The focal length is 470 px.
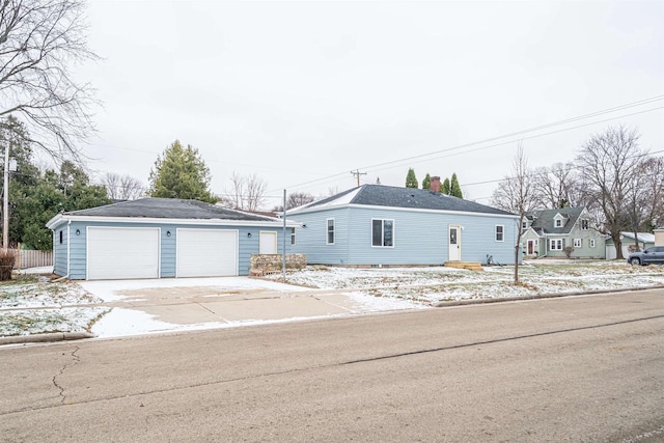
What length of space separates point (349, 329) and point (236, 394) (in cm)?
422

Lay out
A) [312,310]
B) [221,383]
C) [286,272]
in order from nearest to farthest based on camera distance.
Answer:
[221,383]
[312,310]
[286,272]

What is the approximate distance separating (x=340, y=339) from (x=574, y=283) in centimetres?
1320

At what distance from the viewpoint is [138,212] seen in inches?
771

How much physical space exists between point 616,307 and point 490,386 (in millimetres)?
8676

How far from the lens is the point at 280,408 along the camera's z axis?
4.45 meters

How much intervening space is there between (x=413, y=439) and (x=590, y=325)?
698 centimetres

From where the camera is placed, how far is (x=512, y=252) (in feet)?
102

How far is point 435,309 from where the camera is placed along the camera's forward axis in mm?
11734

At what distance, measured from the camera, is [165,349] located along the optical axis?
23.5 ft

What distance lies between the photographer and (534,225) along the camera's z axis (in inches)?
2276

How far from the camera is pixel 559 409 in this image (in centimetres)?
438

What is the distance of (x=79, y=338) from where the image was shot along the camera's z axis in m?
8.07

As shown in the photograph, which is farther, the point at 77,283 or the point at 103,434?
the point at 77,283

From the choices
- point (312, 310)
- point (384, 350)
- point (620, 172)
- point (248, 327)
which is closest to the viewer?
point (384, 350)

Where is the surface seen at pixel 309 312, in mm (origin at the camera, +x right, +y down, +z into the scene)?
(-521, 2134, 10961)

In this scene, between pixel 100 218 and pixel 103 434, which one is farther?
pixel 100 218

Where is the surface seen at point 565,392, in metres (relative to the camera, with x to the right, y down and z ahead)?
(2.44, 1.79, 4.89)

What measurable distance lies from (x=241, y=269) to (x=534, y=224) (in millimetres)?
47016

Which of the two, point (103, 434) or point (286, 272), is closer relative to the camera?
point (103, 434)

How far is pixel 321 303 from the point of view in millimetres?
12203

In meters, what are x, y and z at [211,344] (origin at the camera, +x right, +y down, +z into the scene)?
(-1.92, 1.96, 7.44)

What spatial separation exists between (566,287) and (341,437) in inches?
592
